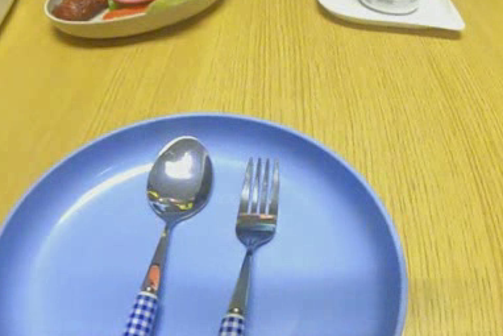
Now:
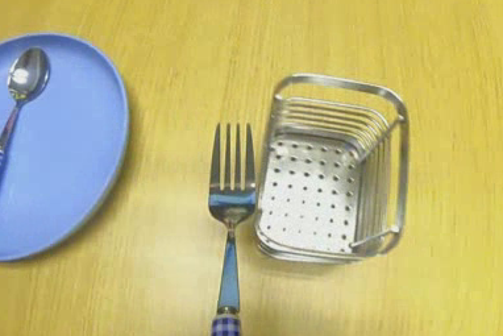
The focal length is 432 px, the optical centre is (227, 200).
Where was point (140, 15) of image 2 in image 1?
[328, 104]
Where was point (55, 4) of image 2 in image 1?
[195, 91]
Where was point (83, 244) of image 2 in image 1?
out of view
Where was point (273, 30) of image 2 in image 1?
[496, 124]
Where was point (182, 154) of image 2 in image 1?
[465, 292]
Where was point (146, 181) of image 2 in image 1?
out of view
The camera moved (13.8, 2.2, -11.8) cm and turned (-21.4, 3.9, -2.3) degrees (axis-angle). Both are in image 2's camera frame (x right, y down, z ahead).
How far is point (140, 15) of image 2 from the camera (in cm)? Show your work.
In image 1: (328, 104)
Lens distortion: too large to triangulate
Depth ≈ 36.2 cm
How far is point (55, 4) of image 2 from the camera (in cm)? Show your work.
In image 1: (195, 91)
Lens distortion: too large to triangulate
Depth ≈ 37.5 cm
